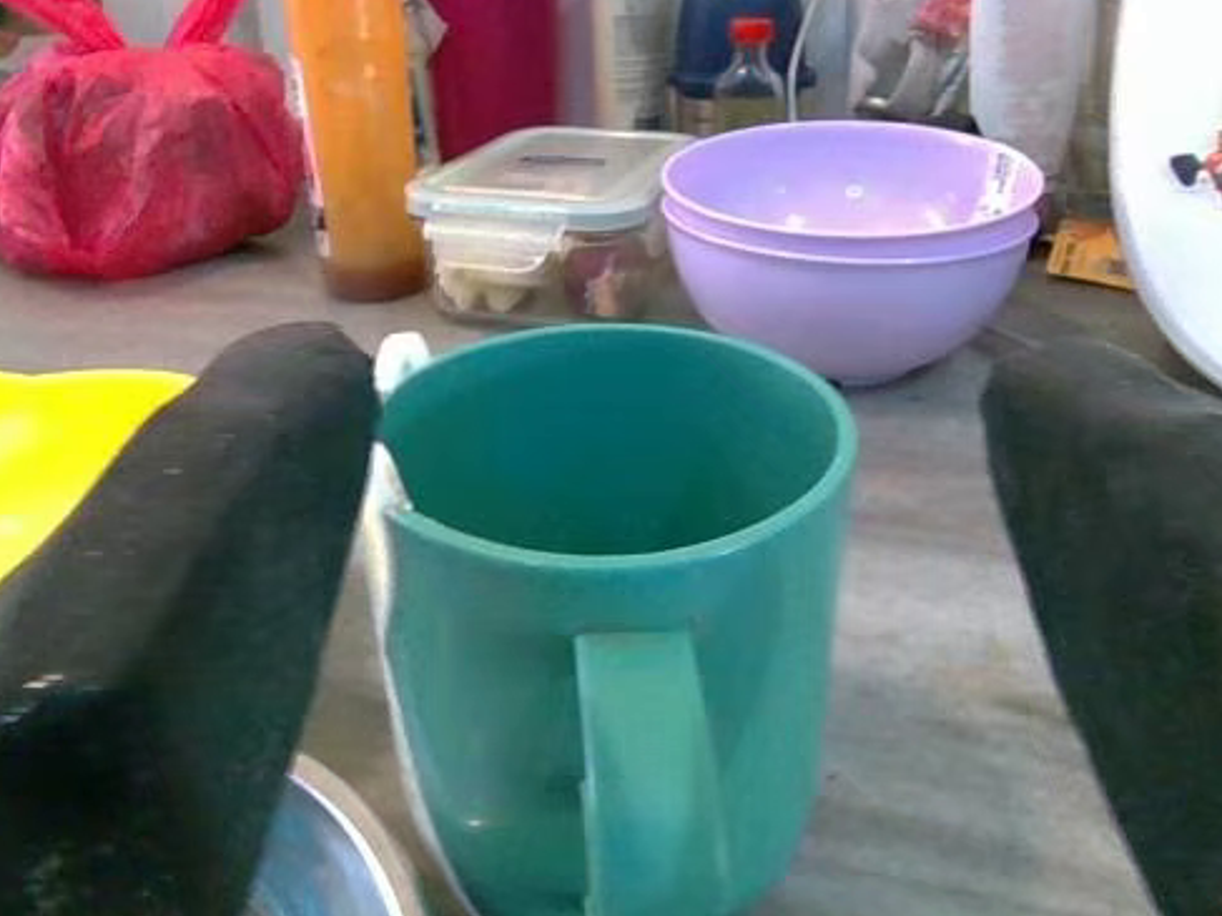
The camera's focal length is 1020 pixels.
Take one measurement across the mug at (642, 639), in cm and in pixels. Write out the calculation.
Physical span ≈ 7.1 cm
Opposite edges: (382, 639), (831, 639)
Span in pixels = 831 − 382 = 449 px
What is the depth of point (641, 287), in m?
0.426
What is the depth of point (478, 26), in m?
0.617
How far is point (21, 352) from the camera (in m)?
0.423
